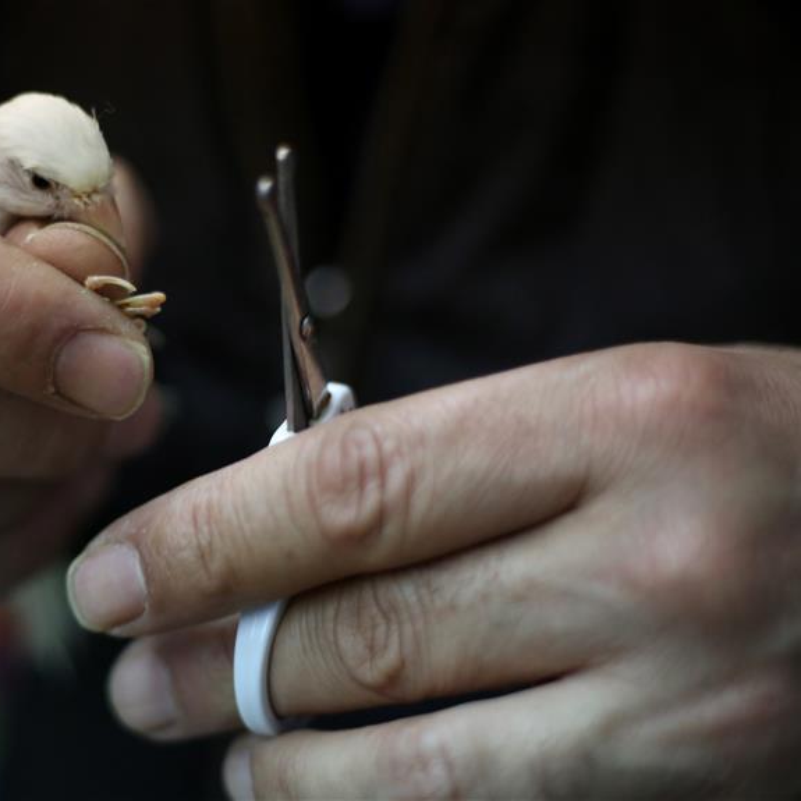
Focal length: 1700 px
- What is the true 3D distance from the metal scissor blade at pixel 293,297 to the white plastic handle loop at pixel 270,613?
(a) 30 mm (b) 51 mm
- b
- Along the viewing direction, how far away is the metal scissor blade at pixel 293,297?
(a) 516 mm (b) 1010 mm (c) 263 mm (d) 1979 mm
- c
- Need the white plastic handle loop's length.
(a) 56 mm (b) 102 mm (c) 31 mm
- a
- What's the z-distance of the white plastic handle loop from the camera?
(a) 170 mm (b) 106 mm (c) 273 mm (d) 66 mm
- c
